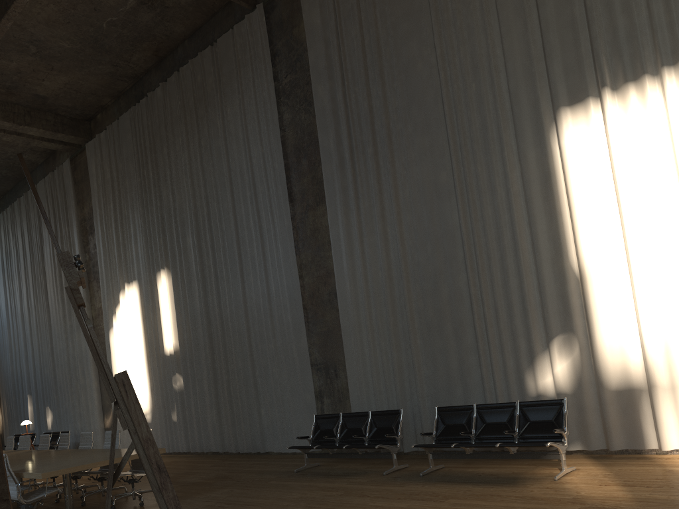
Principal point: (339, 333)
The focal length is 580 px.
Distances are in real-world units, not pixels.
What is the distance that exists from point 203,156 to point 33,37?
4.34 meters

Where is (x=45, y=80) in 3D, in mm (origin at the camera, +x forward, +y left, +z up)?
(14087, 7109, 6113)

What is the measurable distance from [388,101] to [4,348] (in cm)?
1799

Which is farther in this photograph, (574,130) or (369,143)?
(369,143)

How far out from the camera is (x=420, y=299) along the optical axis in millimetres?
9015

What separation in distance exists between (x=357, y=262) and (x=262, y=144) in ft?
11.0

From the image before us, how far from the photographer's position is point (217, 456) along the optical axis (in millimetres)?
12642

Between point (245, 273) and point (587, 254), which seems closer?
point (587, 254)

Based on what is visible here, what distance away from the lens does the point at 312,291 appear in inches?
425

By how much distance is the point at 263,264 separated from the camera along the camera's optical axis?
1140 cm

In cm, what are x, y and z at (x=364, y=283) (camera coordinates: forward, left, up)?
(966, -41, 82)

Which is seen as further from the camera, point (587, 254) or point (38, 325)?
point (38, 325)

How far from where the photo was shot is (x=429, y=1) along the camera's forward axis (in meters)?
8.73

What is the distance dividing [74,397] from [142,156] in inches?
302

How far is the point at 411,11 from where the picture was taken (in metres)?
8.93

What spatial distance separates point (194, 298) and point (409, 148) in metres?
6.29

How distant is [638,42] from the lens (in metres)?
6.80

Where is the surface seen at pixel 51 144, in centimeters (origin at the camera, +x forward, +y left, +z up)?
(1630, 806, 529)

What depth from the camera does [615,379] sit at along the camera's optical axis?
23.4 feet

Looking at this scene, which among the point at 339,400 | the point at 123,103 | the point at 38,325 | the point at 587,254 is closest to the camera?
the point at 587,254

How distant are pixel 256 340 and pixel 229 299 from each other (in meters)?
1.19

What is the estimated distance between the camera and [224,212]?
12182 mm

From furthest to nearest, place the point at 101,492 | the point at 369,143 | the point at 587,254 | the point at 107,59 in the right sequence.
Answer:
the point at 107,59, the point at 369,143, the point at 101,492, the point at 587,254
